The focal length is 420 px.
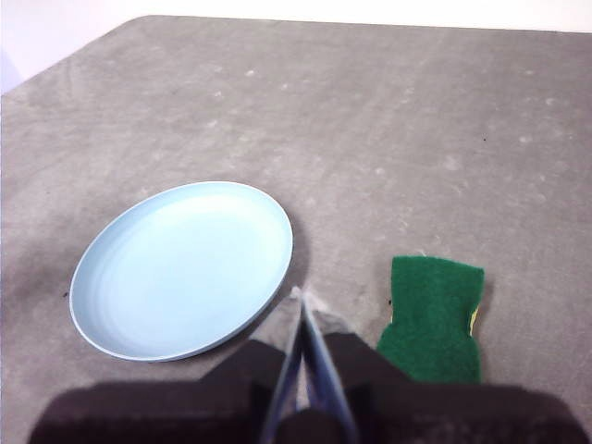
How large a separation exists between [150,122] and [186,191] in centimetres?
21.4

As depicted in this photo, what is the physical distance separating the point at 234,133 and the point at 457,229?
12.26 inches

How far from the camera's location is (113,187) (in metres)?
0.506

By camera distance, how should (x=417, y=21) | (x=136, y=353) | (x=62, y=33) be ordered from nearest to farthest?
(x=136, y=353)
(x=417, y=21)
(x=62, y=33)

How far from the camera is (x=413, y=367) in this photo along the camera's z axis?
0.270 m

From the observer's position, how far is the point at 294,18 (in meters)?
0.793

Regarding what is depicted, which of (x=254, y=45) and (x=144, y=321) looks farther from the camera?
(x=254, y=45)

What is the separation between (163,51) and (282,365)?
32.29 inches

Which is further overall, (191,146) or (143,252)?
(191,146)

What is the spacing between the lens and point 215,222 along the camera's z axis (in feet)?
1.403

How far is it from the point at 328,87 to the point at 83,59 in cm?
52.6

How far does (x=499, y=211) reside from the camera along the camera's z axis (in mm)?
389

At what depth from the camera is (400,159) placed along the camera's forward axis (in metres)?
0.462

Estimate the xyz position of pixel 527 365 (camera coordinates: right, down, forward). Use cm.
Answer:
(15.5, 10.0, 29.0)

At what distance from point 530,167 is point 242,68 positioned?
18.11 inches

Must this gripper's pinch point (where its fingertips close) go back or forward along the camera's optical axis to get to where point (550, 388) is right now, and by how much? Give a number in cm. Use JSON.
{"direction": "forward", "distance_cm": 14.3}

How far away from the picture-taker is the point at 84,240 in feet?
1.471

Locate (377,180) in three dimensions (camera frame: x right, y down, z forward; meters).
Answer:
(0.080, -0.043, 0.445)

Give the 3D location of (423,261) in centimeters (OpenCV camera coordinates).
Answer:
(9.1, 3.1, 31.9)

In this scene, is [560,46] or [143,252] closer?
[143,252]

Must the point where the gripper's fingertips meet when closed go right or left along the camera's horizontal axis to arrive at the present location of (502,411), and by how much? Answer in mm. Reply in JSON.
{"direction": "right", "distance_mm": 26}

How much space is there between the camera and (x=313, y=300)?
35.6 cm

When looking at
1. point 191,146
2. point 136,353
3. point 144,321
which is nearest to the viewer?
point 136,353

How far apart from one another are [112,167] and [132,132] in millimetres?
79

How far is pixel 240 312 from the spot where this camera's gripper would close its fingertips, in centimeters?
22.8

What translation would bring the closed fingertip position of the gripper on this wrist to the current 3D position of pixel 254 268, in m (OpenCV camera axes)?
(-0.044, 0.018, 0.246)

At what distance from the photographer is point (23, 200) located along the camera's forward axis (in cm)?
51.6
